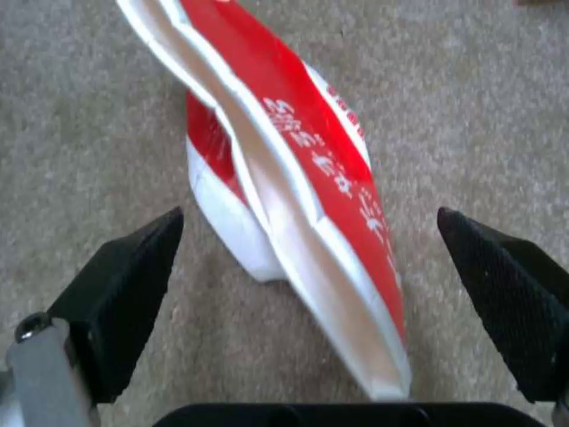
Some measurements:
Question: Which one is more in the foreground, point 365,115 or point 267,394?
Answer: point 267,394

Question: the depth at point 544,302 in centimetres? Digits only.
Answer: 7.1

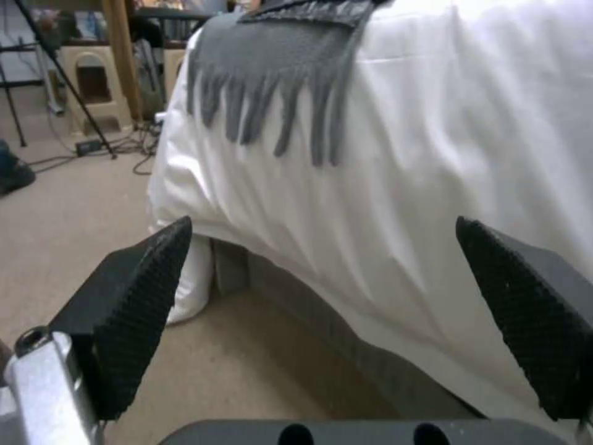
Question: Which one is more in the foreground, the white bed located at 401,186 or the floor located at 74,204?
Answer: white bed

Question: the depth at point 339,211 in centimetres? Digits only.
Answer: 34.6

